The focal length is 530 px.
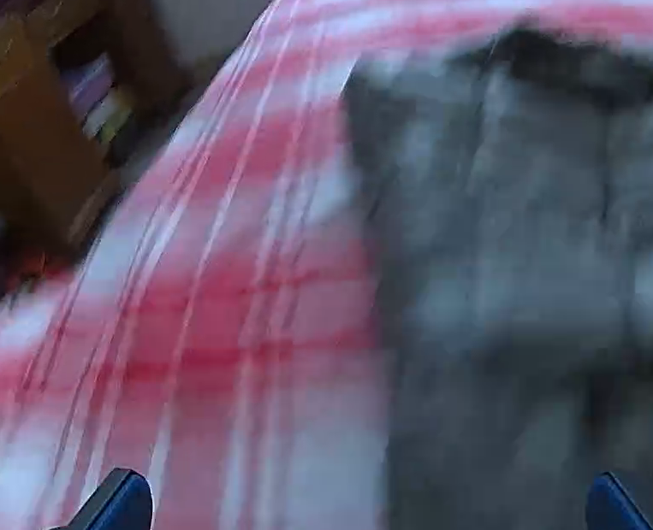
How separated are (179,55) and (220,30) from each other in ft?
0.77

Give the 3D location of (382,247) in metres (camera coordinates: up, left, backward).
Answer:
(0.007, -0.022, -0.213)

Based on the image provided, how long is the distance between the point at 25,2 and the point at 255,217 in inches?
59.15

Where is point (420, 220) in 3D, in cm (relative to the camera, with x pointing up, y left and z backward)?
(1.8, -3.7, -20.6)

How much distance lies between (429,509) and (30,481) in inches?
7.58

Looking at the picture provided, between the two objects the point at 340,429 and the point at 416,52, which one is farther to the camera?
the point at 416,52

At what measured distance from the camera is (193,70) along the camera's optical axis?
7.383 ft

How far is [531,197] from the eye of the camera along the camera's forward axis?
20.2cm

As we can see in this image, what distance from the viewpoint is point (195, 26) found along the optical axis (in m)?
2.11

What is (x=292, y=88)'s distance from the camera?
1.476 ft

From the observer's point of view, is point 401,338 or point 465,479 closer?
point 465,479

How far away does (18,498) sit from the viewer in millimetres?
201

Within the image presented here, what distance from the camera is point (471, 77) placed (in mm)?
282

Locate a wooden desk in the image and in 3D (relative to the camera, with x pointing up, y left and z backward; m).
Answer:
(18,117), at (0.429, 0.858, -1.251)

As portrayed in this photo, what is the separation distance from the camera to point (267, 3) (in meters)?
2.03

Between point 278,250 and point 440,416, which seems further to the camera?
point 278,250

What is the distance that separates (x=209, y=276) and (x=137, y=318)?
0.156 ft

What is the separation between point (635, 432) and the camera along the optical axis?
130mm
